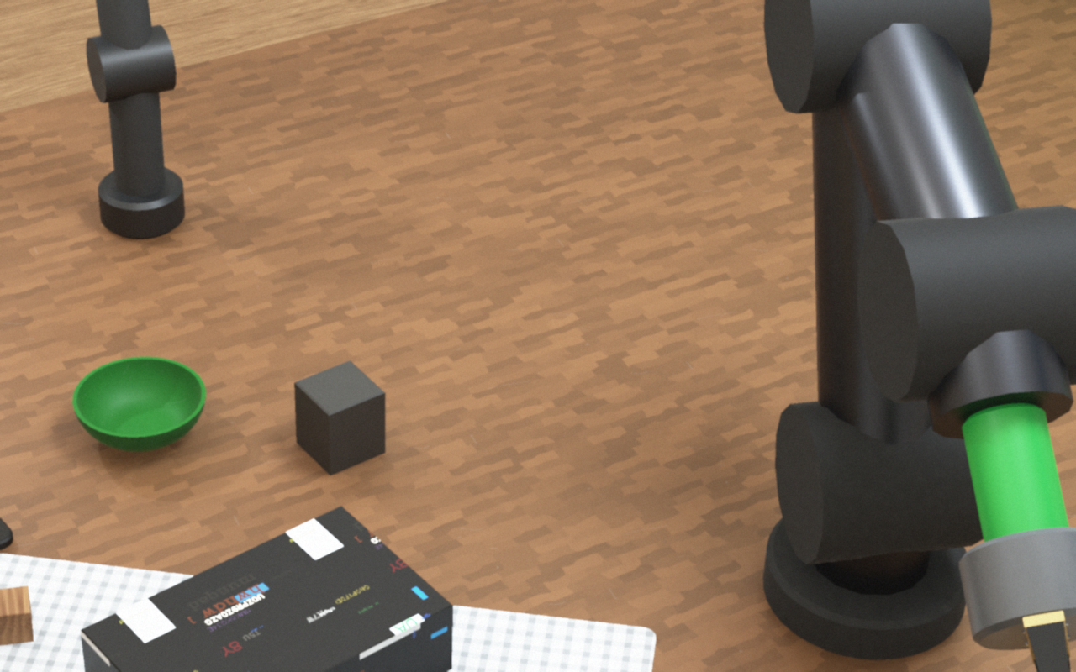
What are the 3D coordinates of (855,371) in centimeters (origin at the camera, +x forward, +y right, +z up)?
(151.5, 20.3, -2.3)

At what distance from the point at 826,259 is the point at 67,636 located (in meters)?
0.556

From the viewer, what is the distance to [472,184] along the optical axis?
80.04 inches

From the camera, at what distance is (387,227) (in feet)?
6.481

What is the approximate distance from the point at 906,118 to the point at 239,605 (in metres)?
0.518

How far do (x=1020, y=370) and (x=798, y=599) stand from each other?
30.7 cm

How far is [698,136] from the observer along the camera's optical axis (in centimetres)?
210.9

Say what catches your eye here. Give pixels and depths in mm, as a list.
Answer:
- block (340, 417): 1685 mm

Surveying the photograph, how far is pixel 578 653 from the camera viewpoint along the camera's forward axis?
1571 mm

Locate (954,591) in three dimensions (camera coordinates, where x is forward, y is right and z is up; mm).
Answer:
(1581, 278, -171)

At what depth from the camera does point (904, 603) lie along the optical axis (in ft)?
5.152

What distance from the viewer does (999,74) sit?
87.31 inches

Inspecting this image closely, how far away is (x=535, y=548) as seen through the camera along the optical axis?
165.5 cm

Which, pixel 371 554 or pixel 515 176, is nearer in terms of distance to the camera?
pixel 371 554

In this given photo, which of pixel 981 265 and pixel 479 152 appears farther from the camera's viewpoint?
pixel 479 152

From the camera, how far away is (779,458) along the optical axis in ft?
5.233

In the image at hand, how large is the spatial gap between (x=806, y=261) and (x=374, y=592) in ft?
1.913

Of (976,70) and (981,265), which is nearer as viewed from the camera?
(981,265)
